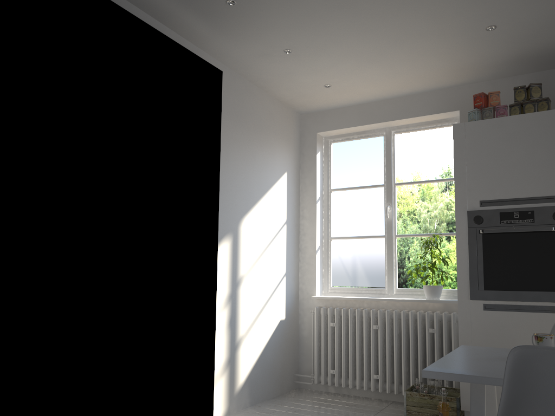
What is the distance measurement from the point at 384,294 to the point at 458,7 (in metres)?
2.36

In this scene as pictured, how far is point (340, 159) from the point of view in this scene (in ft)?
15.1

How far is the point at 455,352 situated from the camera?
2.10 m

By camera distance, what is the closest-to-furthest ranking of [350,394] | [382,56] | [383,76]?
[382,56], [383,76], [350,394]

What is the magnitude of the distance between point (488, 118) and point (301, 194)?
1790mm

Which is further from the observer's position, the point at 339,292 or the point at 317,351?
the point at 339,292

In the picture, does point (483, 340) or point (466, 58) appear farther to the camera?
point (466, 58)

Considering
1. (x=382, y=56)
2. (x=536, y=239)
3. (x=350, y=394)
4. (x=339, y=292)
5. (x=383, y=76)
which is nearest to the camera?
(x=536, y=239)

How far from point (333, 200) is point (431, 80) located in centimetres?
138

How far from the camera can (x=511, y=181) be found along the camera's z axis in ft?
10.5

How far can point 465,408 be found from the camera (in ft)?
10.5

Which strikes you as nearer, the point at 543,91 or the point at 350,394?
the point at 543,91

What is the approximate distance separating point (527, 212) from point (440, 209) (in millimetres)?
9123

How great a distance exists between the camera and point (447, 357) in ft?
6.48

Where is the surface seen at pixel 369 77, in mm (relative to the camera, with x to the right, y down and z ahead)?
(724, -1180, 3786)

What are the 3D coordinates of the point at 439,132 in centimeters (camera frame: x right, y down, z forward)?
(410, -238, 1213)

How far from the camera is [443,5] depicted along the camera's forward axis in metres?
2.80

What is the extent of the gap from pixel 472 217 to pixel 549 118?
2.59 ft

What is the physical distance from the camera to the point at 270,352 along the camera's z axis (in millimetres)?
3986

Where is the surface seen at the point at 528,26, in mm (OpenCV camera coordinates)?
(1570, -1257, 3009)

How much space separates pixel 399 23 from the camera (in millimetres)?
2991

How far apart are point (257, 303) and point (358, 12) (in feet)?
7.32

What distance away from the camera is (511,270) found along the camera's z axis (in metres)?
3.14
